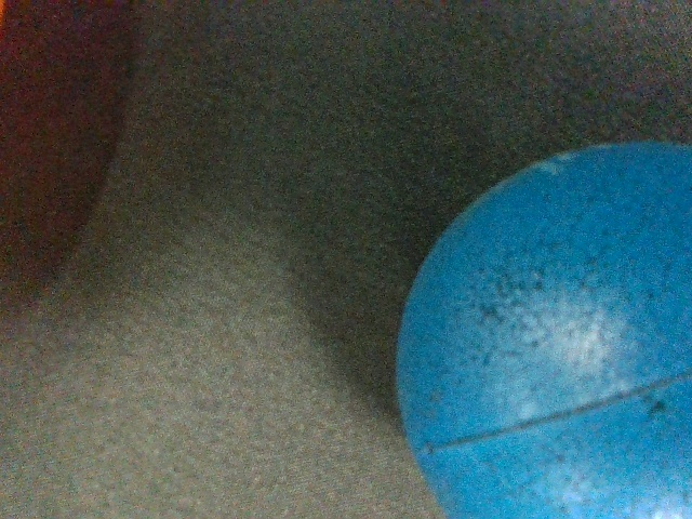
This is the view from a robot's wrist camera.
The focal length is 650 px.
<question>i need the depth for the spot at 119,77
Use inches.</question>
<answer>Approximately 4.9 inches.</answer>
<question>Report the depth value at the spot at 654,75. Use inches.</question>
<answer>Approximately 4.8 inches.</answer>
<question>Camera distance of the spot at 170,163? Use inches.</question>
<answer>Approximately 4.9 inches.</answer>
